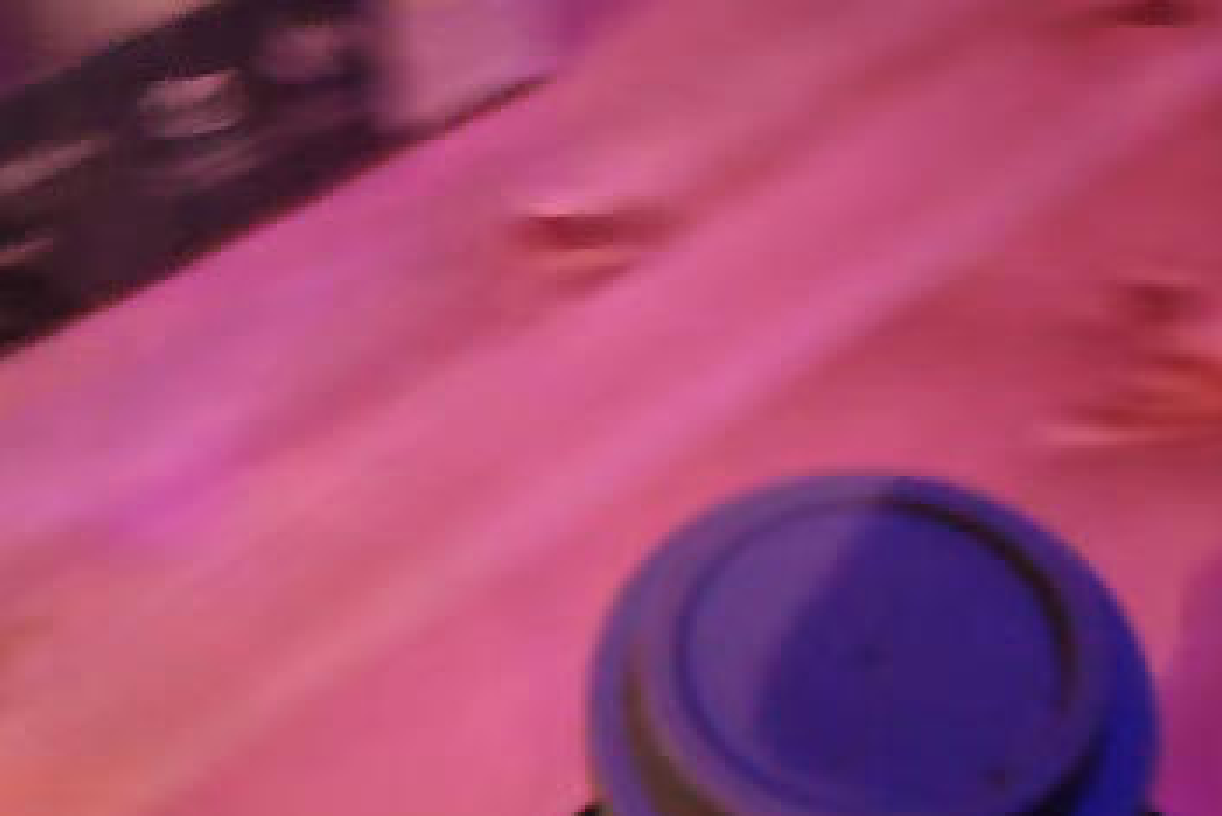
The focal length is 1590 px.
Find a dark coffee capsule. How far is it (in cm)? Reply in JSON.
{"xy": [873, 698], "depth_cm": 9.2}
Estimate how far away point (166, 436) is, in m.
0.30
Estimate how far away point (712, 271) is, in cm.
33.5
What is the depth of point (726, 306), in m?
0.33
